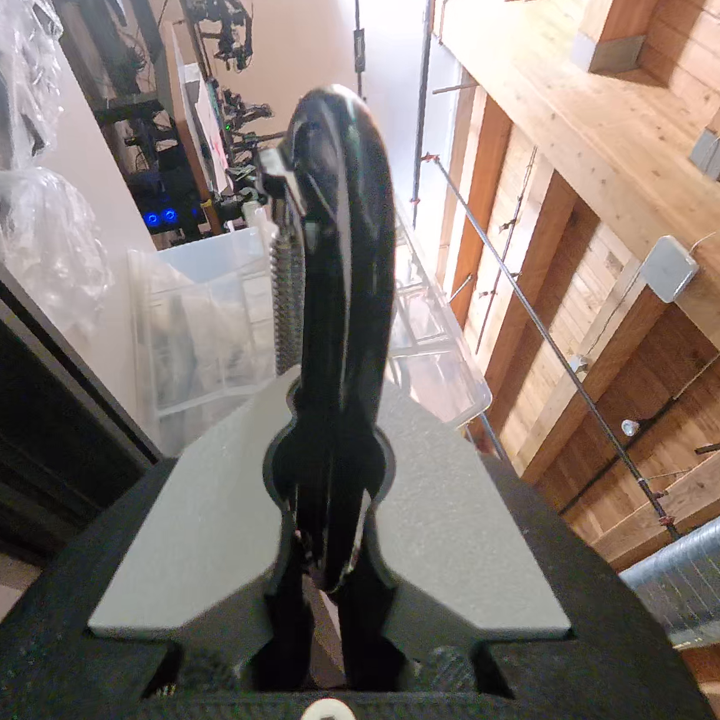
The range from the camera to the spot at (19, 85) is thirty-three centimetres.
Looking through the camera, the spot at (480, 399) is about forty-seven centimetres away.
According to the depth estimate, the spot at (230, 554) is seven centimetres from the camera.
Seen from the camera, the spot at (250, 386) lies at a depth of forty-nine centimetres.
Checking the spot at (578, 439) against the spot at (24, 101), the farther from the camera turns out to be the spot at (578, 439).
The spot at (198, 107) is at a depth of one hundred sixty-four centimetres.
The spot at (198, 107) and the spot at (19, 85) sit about one hundred forty-nine centimetres from each other.
